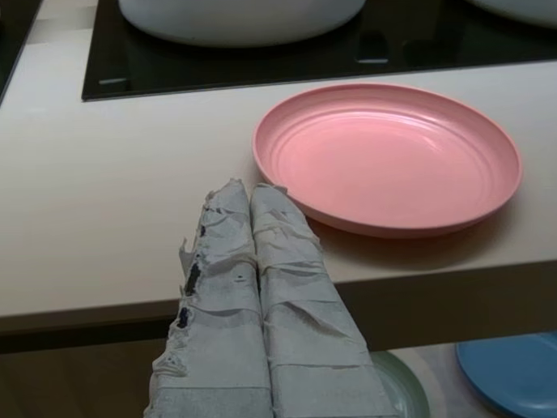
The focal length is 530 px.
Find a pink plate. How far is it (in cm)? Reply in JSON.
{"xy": [393, 161], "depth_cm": 41.6}
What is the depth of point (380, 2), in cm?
67.5
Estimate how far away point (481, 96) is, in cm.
49.9
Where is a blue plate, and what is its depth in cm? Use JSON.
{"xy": [537, 374], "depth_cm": 72.6}
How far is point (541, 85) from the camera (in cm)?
51.1
